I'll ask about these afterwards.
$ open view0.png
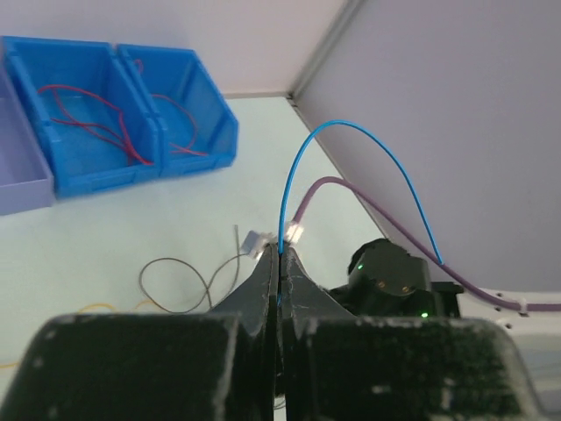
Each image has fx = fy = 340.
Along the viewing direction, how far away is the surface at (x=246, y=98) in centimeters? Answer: 91.0 centimeters
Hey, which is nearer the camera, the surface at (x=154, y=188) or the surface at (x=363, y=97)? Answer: the surface at (x=154, y=188)
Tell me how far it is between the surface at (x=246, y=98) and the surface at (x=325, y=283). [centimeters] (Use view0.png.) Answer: 53.3 centimeters
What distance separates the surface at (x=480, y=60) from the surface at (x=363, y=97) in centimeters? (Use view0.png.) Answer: 27.9 centimeters
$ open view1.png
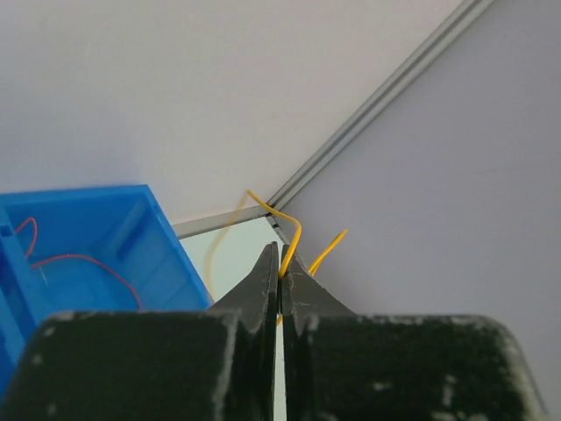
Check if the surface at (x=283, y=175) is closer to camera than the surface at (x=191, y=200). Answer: no
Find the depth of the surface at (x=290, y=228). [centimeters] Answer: 75.8 centimeters
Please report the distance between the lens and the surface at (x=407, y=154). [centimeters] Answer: 61.2 centimeters
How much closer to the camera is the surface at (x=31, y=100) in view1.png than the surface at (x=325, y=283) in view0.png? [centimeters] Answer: 45.0 centimeters
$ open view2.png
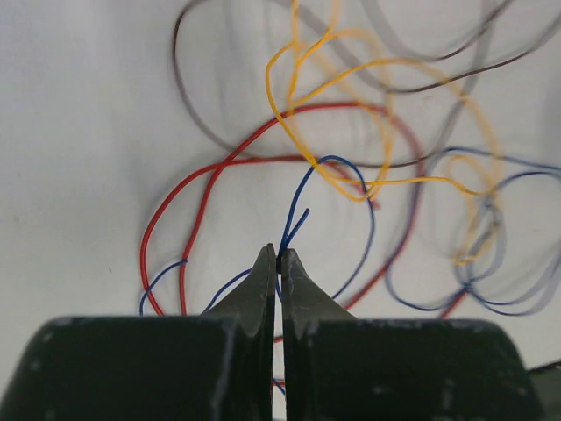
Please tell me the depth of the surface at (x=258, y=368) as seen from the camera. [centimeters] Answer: 5.2 centimeters
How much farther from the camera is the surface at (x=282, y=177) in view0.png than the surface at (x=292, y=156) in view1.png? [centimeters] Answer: 16.7 centimeters
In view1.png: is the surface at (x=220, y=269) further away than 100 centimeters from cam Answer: no
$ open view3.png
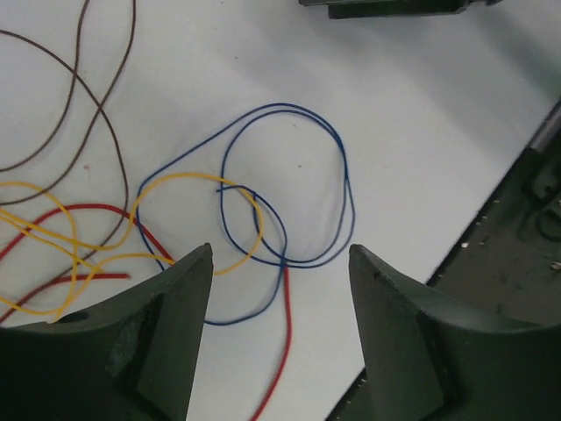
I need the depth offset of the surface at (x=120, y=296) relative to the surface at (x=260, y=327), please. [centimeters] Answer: -15.7 centimeters
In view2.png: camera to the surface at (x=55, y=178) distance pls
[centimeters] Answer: 18.8 centimeters
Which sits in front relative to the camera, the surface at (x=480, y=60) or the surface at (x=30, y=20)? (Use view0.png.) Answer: the surface at (x=30, y=20)
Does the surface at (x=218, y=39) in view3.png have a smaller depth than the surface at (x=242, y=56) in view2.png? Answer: no
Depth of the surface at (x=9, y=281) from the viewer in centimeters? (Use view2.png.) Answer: 19.6 centimeters
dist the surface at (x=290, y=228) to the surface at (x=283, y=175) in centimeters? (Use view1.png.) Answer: 13.0 centimeters
